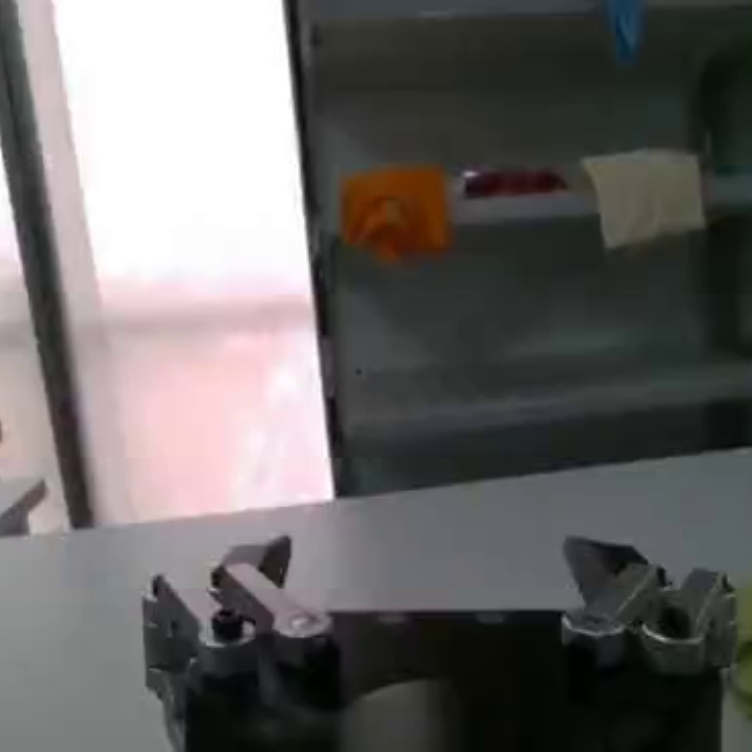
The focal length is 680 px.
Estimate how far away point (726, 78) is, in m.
1.468
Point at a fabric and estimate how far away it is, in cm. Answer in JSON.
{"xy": [646, 180], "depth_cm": 116.6}
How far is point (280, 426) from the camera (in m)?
1.744
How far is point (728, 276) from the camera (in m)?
1.567
